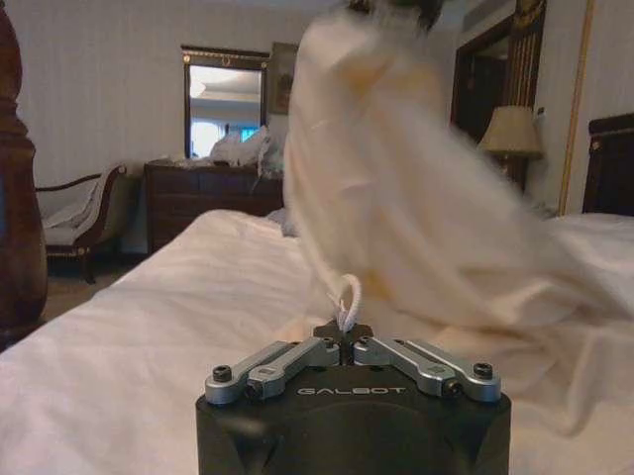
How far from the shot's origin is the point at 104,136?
10.482ft

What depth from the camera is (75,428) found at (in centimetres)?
24.7

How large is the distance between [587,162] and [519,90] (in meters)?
0.830

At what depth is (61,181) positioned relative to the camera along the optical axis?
3.187 metres

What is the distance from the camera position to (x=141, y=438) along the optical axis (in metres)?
0.246

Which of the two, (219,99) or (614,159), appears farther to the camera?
(219,99)

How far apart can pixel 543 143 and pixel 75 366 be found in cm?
283.6

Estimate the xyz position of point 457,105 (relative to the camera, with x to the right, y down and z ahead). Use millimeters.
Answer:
(1266, -1261, 3582)

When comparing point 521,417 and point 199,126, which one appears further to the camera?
point 199,126

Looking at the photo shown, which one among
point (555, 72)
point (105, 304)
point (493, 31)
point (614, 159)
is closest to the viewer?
point (105, 304)

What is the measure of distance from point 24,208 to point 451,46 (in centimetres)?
380.9

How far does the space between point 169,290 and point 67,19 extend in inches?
138.41

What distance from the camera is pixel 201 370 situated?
13.17 inches

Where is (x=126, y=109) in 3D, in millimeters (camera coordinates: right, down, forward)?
(-1590, -1094, 3191)

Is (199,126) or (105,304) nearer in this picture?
(105,304)

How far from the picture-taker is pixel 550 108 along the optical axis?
8.056ft

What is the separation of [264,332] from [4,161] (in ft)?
1.613

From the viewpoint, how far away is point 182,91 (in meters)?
3.227

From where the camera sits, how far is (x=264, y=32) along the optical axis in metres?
3.284

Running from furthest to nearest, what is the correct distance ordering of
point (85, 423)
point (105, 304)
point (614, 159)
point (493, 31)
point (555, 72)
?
1. point (493, 31)
2. point (555, 72)
3. point (614, 159)
4. point (105, 304)
5. point (85, 423)

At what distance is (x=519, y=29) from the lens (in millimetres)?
2721

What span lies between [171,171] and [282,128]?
108.5cm

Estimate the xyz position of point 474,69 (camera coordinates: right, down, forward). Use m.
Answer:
(1.374, -1.537, 3.459)
